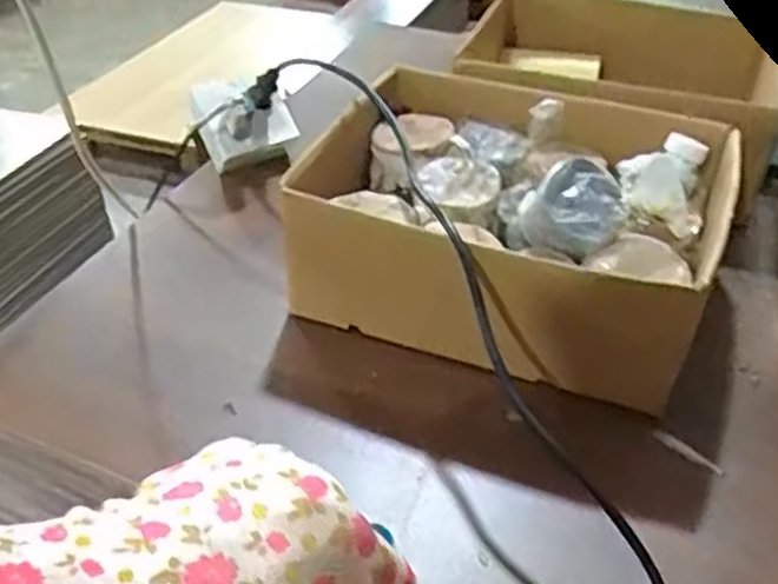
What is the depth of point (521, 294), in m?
0.624
